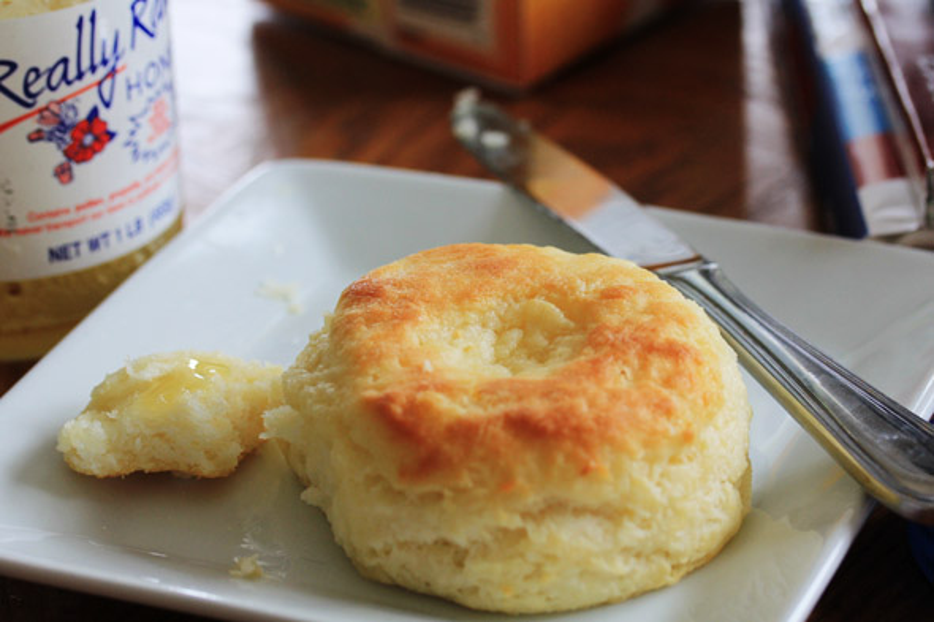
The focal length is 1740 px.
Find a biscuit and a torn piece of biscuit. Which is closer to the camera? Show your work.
Biscuit: pixel (518, 429), depth ~ 25.5 cm
Torn piece of biscuit: pixel (173, 417), depth ~ 28.8 cm
Compare the depths: 25.5 < 28.8
Closer: biscuit
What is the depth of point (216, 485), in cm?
29.2
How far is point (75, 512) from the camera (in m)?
0.28
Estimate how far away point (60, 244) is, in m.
0.34
